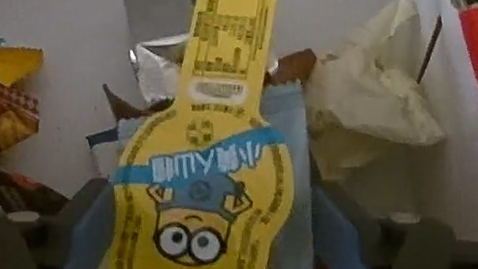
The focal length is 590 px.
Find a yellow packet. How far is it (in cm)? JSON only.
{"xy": [203, 179], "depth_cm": 16.0}
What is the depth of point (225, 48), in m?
0.176
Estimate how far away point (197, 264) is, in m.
0.145
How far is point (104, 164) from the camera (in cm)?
24.0
